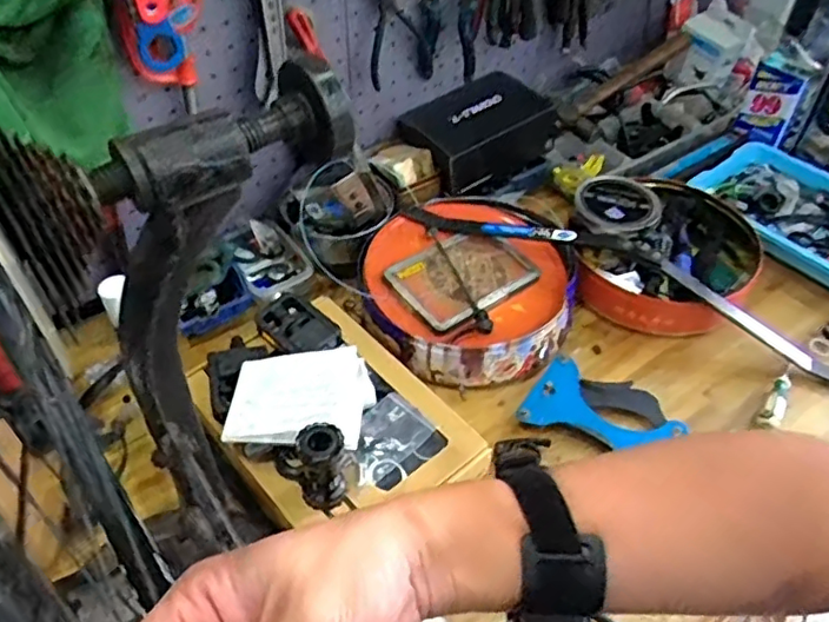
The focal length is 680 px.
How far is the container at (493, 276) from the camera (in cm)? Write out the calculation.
Endpoints: (360, 302), (576, 301)
Physical span ≈ 29.6 cm
Apparent span = √((576 - 360)² + (302 - 301)²) = 216 px
Depth = focal length × physical span / apparent span = 680 × 29.6 / 216 = 93.2 cm
